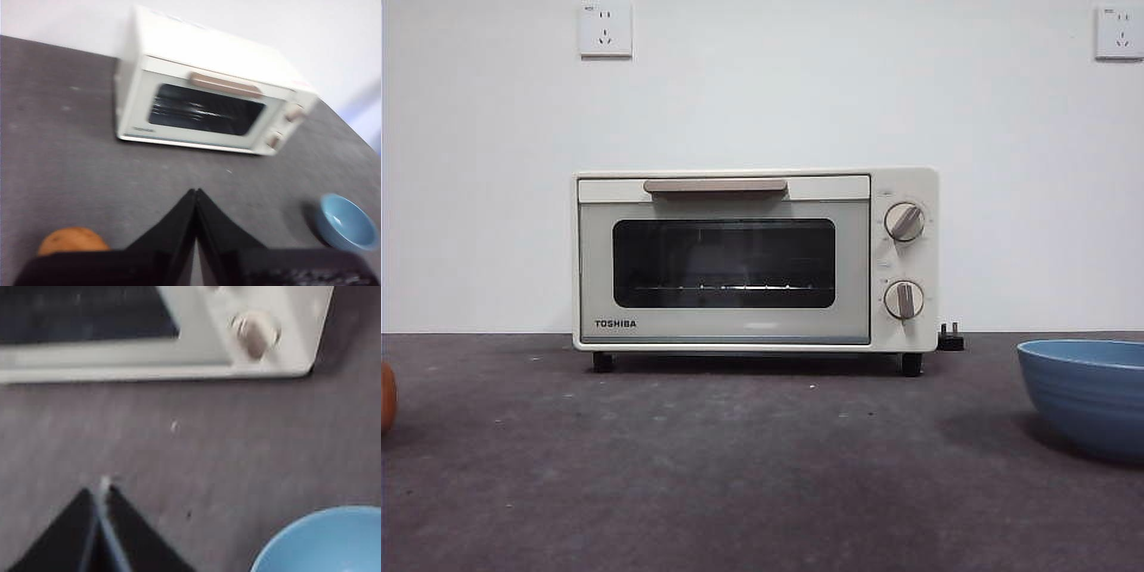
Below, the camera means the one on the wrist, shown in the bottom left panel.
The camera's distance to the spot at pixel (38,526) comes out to 538 mm.
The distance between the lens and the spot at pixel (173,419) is 566 mm.
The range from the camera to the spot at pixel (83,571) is 98 mm.
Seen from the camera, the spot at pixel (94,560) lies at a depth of 110 mm.
